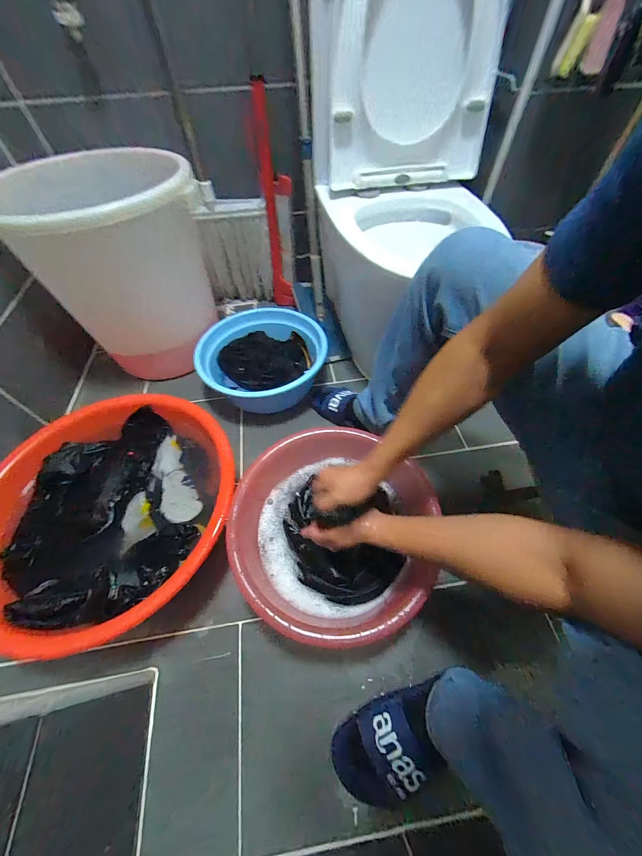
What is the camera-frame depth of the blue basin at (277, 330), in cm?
88.4
